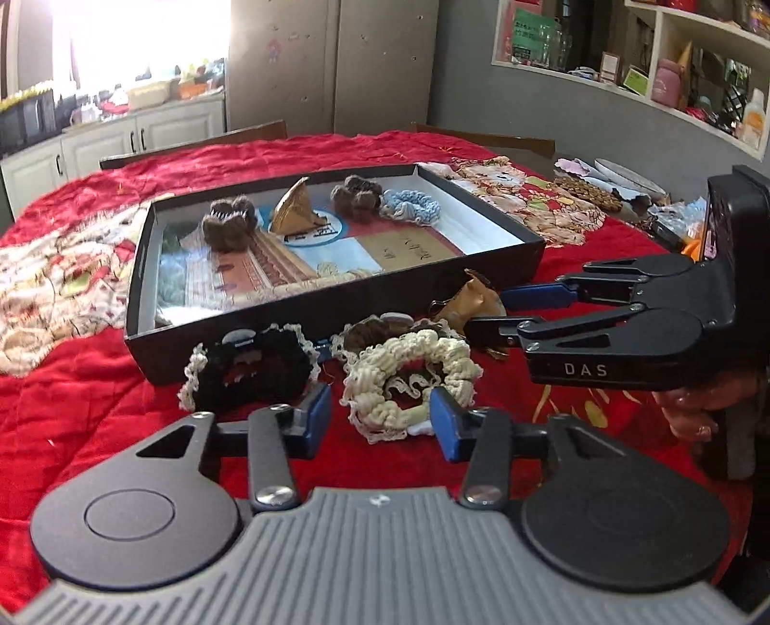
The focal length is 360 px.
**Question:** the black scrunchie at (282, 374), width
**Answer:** 3.4 cm.

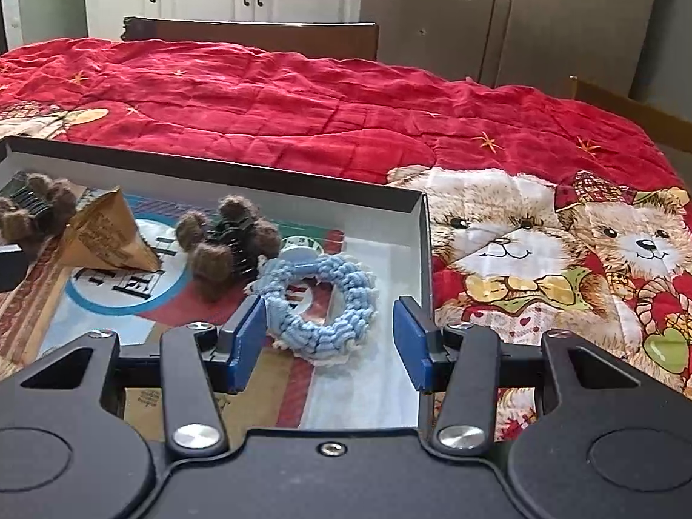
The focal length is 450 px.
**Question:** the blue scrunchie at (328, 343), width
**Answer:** 6.0 cm.

